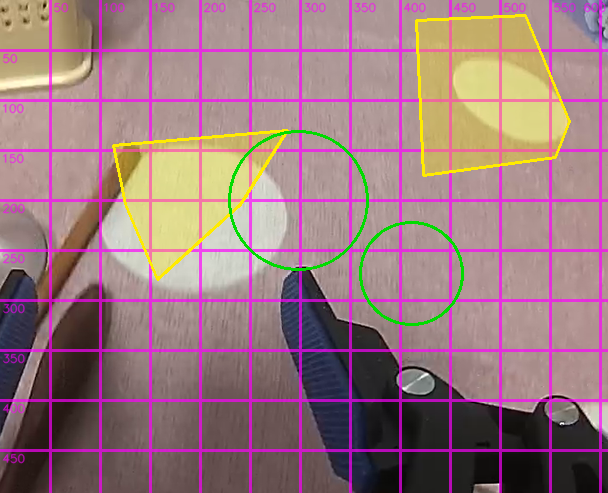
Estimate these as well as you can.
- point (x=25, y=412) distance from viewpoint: 14 centimeters
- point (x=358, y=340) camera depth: 10 centimeters
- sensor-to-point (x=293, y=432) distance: 16 centimeters
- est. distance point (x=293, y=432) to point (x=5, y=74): 21 centimeters
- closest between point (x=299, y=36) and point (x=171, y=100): point (x=171, y=100)
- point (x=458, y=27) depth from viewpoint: 31 centimeters
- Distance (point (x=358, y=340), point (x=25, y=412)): 10 centimeters
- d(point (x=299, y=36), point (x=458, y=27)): 11 centimeters
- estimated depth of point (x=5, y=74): 21 centimeters
